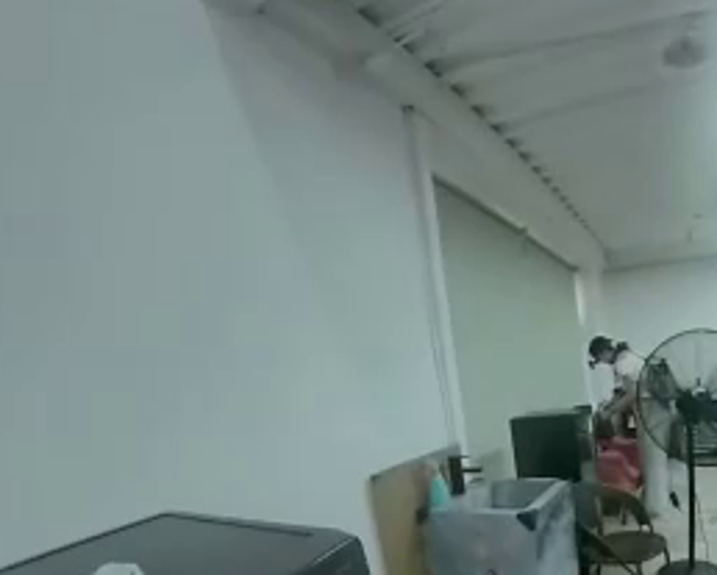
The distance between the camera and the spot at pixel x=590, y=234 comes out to 4.80 m.
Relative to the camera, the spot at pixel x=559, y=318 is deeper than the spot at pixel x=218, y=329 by 3.01 m.
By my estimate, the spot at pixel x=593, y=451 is 2.14 m from the camera.
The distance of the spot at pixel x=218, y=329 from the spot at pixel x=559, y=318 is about 3.96 m.
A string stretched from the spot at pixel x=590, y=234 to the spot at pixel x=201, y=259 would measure 4.79 m.
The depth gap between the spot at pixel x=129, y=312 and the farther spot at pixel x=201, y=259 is 0.20 m.
